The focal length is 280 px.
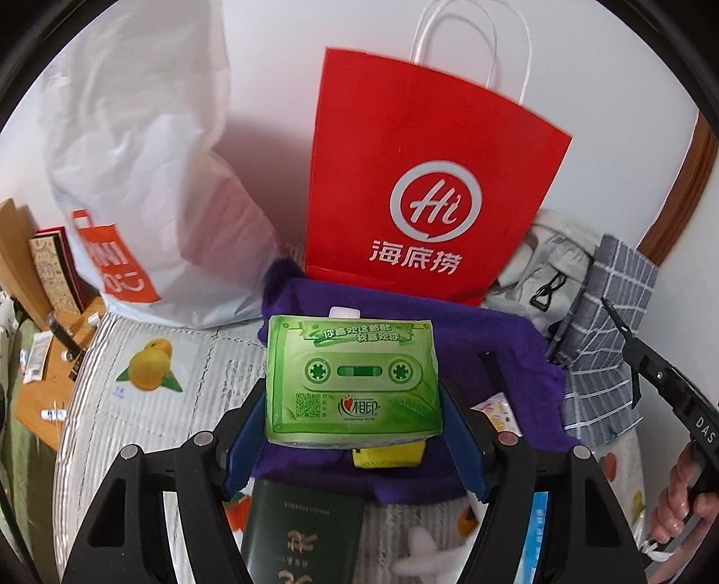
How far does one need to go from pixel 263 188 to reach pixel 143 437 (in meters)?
0.326

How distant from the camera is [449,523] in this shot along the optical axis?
19.8 centimetres

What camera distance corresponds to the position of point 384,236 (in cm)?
25.9

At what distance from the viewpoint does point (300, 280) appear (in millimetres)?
299

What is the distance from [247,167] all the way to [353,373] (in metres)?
0.317

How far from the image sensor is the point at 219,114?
13.8cm

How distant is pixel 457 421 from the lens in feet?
0.286

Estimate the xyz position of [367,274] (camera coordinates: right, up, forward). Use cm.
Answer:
(1.4, 4.1, 29.9)

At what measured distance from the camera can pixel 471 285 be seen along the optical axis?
30.6cm

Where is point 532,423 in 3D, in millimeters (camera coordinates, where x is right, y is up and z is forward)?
(218, -136, 269)

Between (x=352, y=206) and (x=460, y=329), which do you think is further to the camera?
(x=460, y=329)

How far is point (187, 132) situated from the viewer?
0.379ft

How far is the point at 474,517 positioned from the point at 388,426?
0.224 m

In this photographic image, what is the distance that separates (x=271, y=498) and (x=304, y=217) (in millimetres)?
332

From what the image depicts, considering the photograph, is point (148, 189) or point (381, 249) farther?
point (381, 249)

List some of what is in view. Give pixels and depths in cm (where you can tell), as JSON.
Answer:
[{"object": "purple cloth", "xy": [517, 359], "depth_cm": 32.7}, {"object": "green tissue pack", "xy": [351, 373], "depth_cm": 10.3}, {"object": "green booklet", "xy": [301, 530], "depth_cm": 13.7}, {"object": "red paper bag", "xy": [427, 197], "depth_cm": 22.1}, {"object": "white plastic bag", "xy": [143, 170], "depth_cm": 11.4}, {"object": "wooden bedside table", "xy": [42, 385]}]

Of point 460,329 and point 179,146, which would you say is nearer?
point 179,146

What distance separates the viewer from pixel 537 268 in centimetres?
30.7
